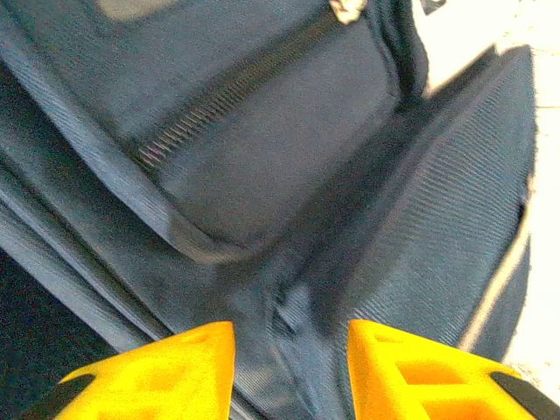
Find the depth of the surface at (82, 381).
Around 6.1cm.

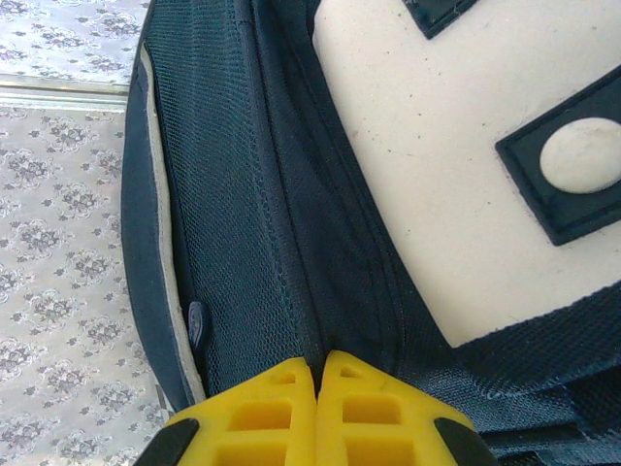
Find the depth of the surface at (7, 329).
Around 57.1cm.

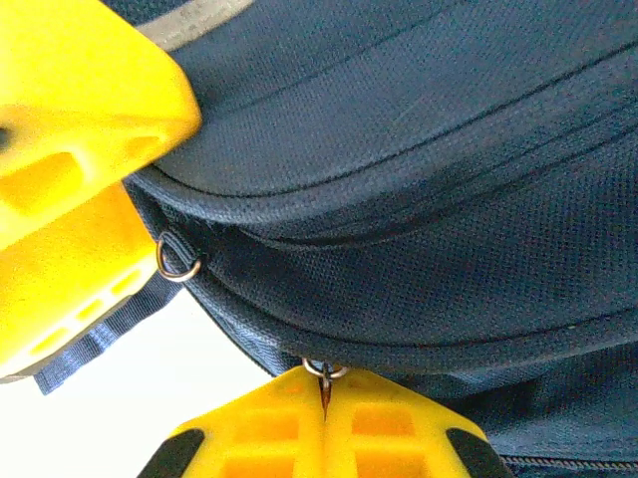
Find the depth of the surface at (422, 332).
Around 8.0cm.

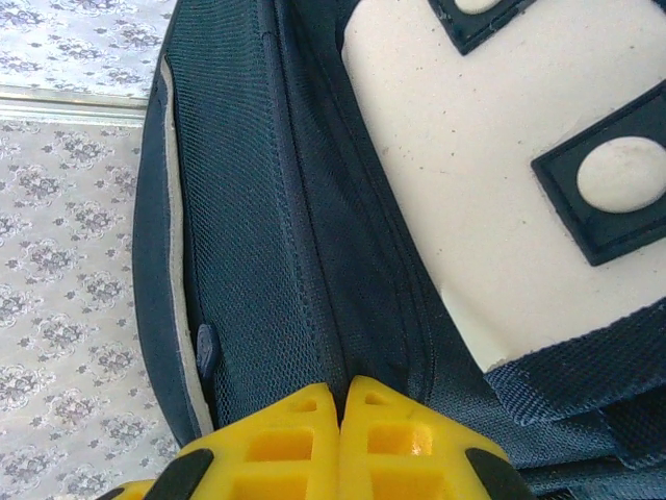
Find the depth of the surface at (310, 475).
Around 5.7cm.

